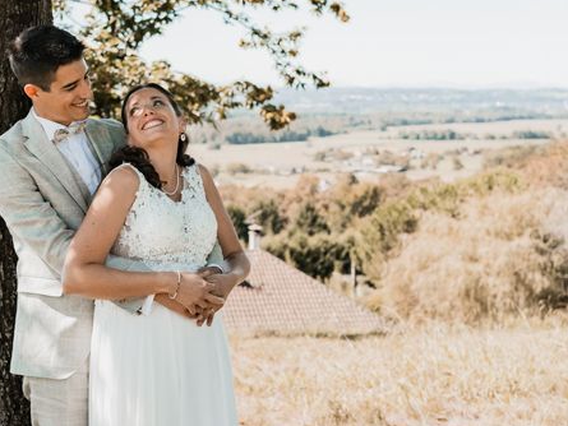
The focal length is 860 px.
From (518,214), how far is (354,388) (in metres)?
27.2

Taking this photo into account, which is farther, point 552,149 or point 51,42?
point 552,149

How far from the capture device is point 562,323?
364 inches

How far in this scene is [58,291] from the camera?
9.25 feet

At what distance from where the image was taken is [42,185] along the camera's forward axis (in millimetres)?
2846

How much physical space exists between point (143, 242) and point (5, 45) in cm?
96

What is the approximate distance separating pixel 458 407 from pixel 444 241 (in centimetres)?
2694

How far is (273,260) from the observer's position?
36.7 metres

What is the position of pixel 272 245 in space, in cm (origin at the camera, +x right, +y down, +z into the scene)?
(-72, 202, 5327)

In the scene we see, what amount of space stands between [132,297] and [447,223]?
102 feet

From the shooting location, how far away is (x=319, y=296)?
34381mm

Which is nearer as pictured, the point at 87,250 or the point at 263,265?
the point at 87,250

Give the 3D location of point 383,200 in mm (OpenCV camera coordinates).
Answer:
(8164, -995, 71025)

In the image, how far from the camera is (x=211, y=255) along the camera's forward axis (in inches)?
121

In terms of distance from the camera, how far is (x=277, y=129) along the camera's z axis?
463 inches

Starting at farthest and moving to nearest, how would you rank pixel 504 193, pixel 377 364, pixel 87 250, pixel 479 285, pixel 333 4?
pixel 504 193
pixel 479 285
pixel 333 4
pixel 377 364
pixel 87 250

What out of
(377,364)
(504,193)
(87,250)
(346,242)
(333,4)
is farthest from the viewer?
(346,242)

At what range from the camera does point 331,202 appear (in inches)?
2697

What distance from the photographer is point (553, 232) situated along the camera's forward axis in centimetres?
2968

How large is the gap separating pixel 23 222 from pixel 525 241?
29.6 metres

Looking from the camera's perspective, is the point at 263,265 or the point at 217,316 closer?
the point at 217,316

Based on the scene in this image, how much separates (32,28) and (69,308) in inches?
37.5

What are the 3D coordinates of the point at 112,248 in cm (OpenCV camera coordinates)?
(-58, 12, 286)
